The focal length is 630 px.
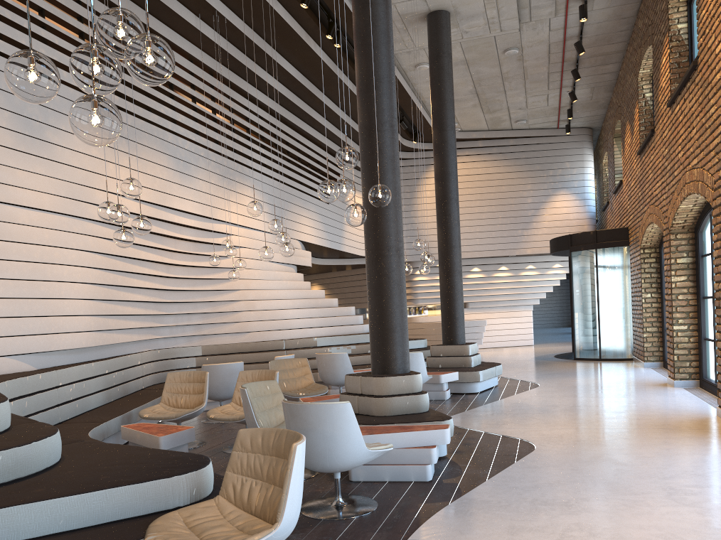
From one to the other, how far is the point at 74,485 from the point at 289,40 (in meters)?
9.06

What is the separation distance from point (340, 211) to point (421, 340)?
518 centimetres

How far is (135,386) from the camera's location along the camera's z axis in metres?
8.47

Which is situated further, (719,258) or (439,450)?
(719,258)

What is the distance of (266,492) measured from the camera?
288 centimetres

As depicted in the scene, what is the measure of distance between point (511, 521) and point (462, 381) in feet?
18.5

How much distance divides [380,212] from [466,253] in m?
12.5

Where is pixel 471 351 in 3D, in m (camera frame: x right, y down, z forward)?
(1.76, 1.29, 9.86)

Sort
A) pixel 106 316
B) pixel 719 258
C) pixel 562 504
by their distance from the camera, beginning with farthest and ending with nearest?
pixel 106 316 → pixel 719 258 → pixel 562 504

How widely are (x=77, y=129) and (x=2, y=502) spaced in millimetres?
1709

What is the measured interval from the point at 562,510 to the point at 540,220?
15.0m

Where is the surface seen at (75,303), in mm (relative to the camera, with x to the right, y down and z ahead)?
(-3092, 359, 6772)

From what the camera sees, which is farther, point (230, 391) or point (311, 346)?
point (311, 346)

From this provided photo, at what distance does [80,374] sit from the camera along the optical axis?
6616 millimetres

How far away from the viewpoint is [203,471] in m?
3.15

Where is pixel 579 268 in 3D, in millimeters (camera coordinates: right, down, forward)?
(4765, -11, 13760)

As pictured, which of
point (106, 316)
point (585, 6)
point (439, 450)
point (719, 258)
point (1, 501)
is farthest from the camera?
point (585, 6)

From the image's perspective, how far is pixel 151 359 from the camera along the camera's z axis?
9312mm

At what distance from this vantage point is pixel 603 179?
60.3 ft

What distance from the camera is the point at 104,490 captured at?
282 cm

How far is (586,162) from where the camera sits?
18.1 metres

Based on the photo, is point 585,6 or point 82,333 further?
point 585,6

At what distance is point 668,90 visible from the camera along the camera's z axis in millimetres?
8890
